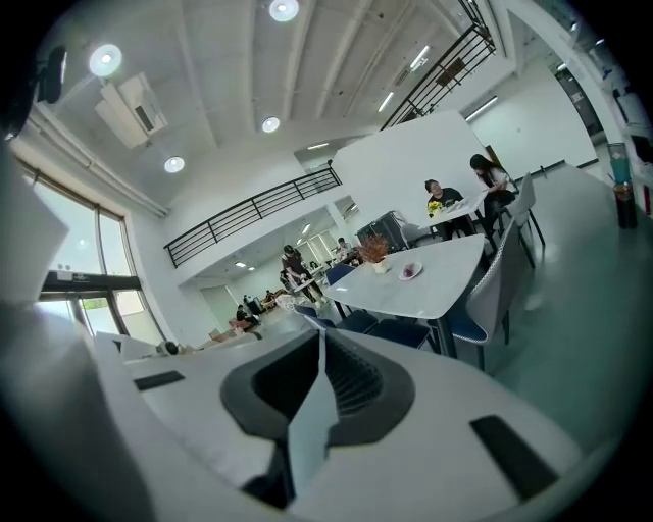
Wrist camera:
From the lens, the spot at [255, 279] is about 7.62 m away.
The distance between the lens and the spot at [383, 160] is 3.44 m.
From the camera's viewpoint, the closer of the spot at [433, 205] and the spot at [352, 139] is the spot at [433, 205].
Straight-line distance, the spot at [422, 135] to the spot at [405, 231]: 2.26 m.
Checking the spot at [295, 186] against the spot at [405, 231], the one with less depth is the spot at [405, 231].
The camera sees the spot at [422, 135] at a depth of 2.29 m.
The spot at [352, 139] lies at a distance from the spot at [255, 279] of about 8.50 m.
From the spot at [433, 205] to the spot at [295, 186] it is 4.48 m.
